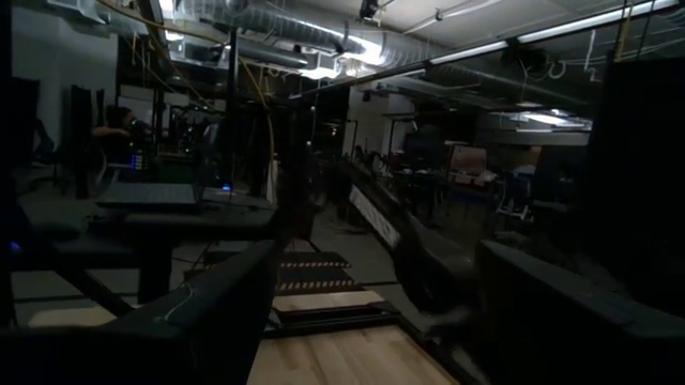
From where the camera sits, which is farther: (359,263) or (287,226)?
(359,263)

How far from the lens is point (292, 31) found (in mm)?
4582

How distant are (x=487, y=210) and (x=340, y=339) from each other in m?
5.211

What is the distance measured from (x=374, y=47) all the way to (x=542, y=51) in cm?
223.6

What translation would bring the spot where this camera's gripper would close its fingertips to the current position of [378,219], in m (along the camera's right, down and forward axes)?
(0.027, 0.011, 0.287)

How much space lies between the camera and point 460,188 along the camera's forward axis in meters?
5.440

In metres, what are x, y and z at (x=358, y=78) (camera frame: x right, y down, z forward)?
(0.193, -1.792, 5.397)

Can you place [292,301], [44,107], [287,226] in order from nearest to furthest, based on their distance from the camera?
1. [287,226]
2. [292,301]
3. [44,107]

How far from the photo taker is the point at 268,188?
139.8 centimetres

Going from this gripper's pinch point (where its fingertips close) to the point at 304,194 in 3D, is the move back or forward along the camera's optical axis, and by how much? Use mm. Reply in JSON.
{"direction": "forward", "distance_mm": 365}

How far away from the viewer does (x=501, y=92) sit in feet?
17.681

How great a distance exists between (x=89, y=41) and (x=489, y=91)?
574.8cm

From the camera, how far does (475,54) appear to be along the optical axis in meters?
3.653

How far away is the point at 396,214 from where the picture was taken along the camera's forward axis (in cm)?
40.7

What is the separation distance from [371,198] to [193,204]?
76.0cm

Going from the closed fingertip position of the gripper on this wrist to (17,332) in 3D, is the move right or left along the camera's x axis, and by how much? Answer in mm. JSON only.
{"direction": "left", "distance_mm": 44}

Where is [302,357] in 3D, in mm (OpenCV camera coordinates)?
(-81, 308, 653)

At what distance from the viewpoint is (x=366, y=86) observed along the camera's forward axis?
5619 millimetres

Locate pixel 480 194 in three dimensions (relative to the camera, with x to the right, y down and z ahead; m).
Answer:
(2.103, -0.001, 5.446)

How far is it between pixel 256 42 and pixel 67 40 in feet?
7.867

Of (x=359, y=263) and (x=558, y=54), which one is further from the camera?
(x=558, y=54)

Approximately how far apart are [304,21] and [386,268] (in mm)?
3206

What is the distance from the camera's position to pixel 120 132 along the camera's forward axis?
4.512 m

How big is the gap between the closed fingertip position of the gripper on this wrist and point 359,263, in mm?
3812

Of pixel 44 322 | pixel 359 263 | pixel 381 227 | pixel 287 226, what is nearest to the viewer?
pixel 381 227

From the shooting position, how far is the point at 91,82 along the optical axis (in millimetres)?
4611
